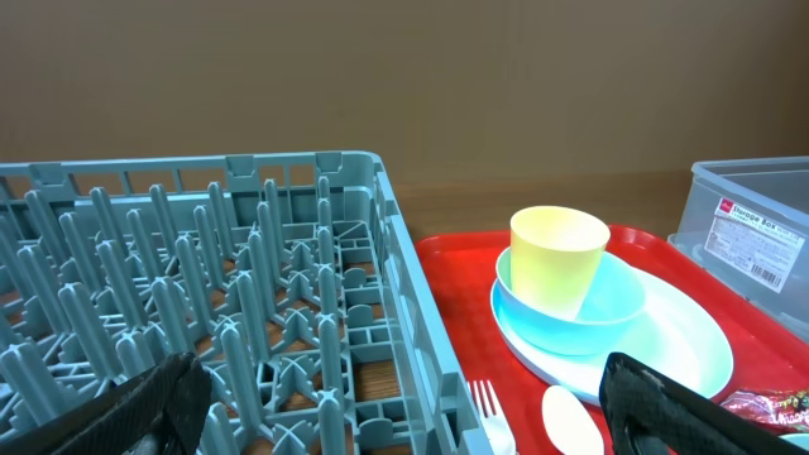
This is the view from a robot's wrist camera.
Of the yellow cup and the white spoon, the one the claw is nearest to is the white spoon.
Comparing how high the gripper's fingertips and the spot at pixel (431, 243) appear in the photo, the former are lower.
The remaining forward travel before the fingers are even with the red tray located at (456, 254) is 32.6 cm.
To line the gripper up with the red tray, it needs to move 5.8 cm to the right.
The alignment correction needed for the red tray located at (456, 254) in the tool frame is 5.8 cm to the right and 15.4 cm down.
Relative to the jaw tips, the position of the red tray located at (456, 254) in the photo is higher.
